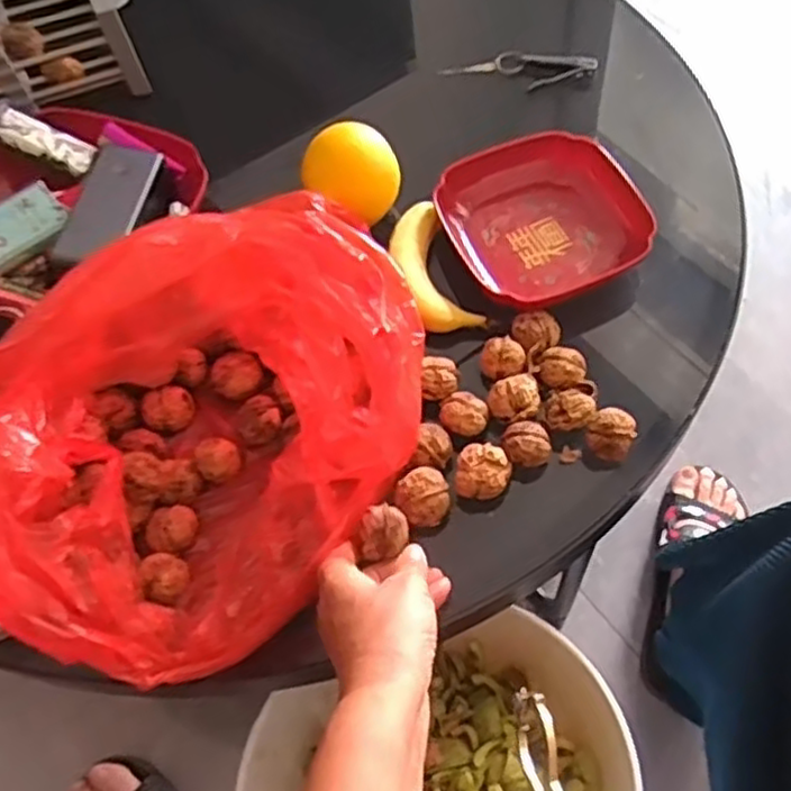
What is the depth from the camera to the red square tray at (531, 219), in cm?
64.8
